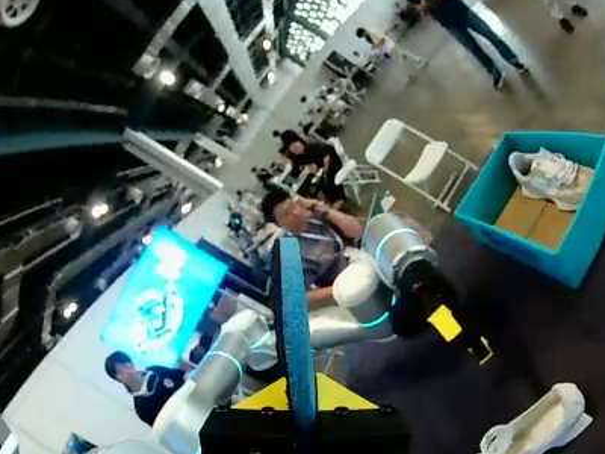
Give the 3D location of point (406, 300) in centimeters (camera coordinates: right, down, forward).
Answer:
(15.5, 10.8, 44.9)

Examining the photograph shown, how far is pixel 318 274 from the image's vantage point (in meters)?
1.930

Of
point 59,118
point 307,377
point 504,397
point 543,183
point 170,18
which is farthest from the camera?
point 170,18

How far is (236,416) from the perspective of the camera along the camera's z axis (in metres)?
0.082

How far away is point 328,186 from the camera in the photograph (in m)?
4.377

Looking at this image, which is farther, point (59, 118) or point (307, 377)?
point (59, 118)

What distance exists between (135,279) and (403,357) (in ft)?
6.791

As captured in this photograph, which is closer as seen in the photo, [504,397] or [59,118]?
[504,397]

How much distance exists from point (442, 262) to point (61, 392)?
342.0 cm

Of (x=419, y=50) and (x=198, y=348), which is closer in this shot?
(x=198, y=348)

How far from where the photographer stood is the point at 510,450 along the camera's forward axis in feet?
1.150

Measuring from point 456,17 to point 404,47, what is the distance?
4.631 meters

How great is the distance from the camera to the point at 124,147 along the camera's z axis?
5594 mm

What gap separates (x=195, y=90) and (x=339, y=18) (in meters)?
3.841

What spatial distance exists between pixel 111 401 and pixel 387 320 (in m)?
3.218

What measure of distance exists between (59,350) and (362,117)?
21.870 feet

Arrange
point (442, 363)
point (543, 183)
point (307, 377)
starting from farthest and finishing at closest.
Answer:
point (442, 363) > point (543, 183) > point (307, 377)

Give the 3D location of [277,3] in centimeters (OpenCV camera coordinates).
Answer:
(-63.4, -562.7, 655.1)

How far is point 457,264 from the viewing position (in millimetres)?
859

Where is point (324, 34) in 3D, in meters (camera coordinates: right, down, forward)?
(0.513, -4.776, 6.813)

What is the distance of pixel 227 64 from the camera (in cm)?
676.1

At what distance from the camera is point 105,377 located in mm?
2635

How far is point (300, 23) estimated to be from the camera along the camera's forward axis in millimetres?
6795
